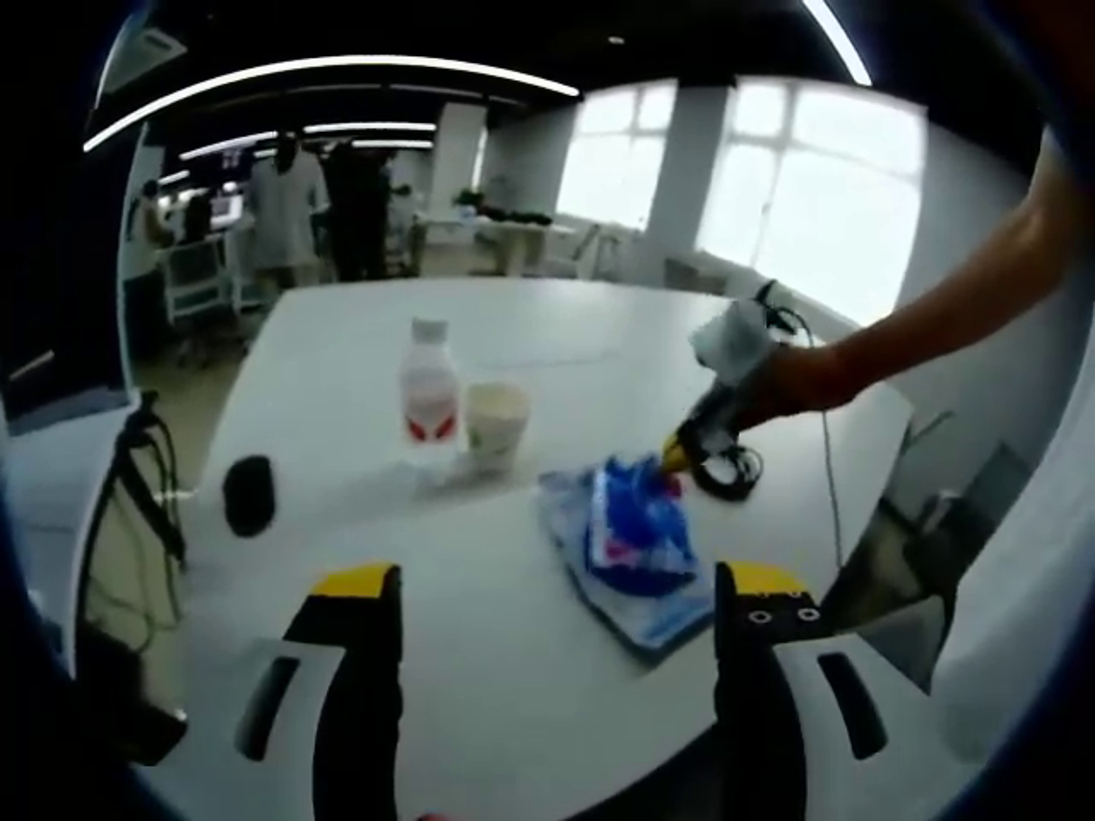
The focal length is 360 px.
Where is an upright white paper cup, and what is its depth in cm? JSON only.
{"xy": [497, 423], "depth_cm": 35.0}
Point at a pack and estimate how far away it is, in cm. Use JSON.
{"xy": [627, 544], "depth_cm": 31.2}
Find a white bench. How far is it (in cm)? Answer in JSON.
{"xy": [565, 342], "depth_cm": 74.4}
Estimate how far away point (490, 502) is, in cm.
35.9
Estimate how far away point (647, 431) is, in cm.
52.2
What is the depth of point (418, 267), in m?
2.762
